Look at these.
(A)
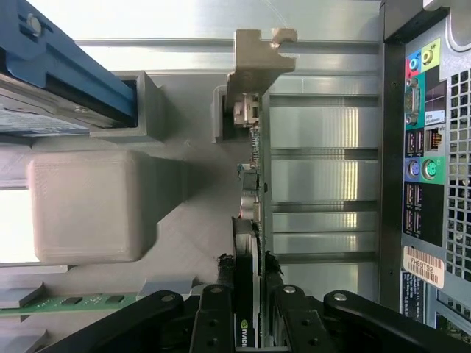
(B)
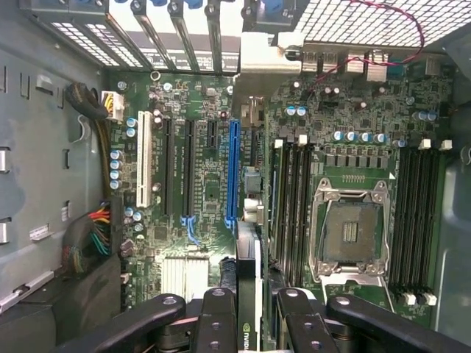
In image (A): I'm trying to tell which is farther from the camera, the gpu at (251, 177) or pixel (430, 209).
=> pixel (430, 209)
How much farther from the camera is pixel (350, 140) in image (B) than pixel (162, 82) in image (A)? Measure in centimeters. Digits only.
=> 6.6
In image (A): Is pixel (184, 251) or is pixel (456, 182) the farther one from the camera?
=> pixel (184, 251)
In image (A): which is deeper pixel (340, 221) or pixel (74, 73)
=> pixel (340, 221)
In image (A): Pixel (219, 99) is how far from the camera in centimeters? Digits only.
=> 17.1
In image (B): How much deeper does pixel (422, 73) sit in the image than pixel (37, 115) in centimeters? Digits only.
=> 7.6
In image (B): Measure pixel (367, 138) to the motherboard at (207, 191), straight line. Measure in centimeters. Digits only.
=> 15.6
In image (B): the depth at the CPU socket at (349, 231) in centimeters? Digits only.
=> 28.0
